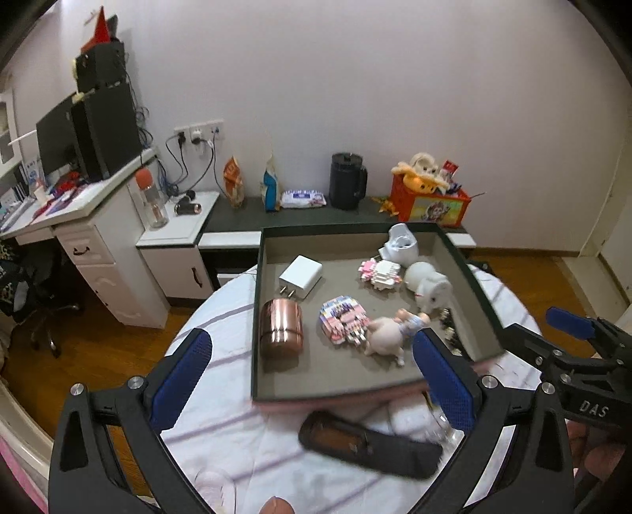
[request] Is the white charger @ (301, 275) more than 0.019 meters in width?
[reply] Yes
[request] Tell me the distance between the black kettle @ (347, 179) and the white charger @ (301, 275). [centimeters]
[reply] 74.0 centimeters or so.
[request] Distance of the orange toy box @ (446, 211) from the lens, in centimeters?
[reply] Estimated at 93.9 centimeters.
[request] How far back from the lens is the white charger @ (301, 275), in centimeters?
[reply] Around 31.7 centimeters.
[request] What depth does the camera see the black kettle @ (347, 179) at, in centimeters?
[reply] About 94.8 centimeters.
